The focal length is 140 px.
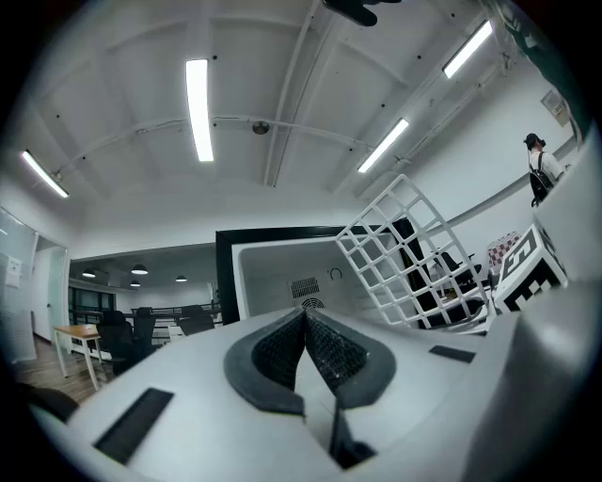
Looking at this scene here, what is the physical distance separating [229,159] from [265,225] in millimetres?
1447

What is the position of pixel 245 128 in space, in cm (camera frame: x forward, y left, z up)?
(182.8, 89.4, 177.5)

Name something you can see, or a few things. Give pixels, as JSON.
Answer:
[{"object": "open fridge", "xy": [272, 272]}, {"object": "shelf", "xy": [403, 254]}]

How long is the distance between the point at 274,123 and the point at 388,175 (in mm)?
2849

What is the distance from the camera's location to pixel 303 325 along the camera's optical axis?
0.325 feet

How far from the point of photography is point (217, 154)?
2113mm

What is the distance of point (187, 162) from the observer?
2.000 meters

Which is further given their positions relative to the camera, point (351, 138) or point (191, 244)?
point (191, 244)

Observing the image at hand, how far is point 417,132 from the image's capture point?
6.188ft

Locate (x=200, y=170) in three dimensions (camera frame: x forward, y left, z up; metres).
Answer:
(2.274, 1.987, 1.357)

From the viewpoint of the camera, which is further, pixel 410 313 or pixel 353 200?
pixel 353 200

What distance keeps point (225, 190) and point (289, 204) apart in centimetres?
137.6

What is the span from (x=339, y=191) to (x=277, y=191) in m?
1.649

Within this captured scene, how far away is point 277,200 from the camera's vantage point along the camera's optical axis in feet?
9.724

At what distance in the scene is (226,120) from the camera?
1.230 meters

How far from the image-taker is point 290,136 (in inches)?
78.26

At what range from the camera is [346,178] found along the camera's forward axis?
3.057 metres
